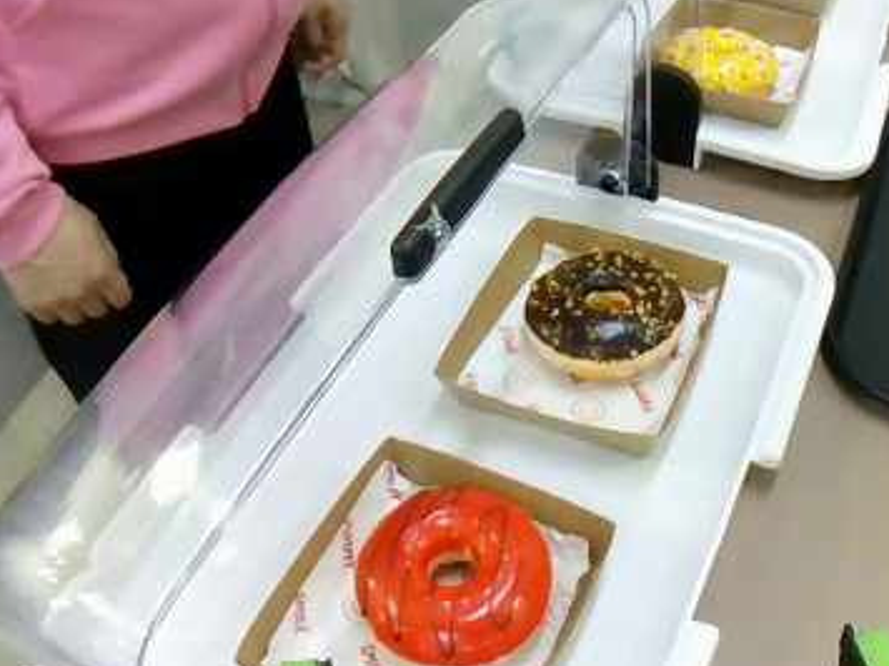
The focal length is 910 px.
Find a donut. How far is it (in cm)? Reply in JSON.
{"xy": [454, 569], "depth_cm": 42.7}
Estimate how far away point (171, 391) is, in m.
0.298
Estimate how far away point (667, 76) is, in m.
0.606
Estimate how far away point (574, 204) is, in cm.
59.9
